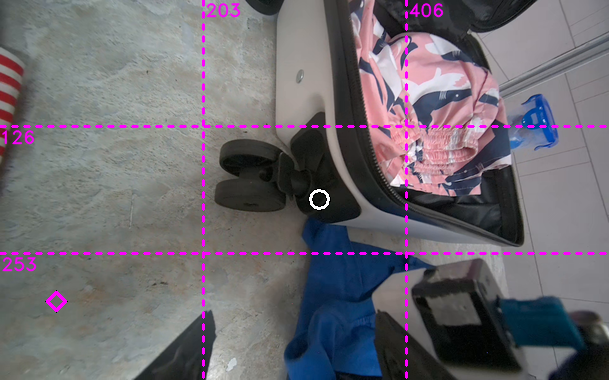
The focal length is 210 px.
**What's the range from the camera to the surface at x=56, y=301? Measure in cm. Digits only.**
12.7

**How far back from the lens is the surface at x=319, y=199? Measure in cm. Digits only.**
17.5

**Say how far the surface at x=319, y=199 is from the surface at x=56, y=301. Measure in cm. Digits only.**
18.0

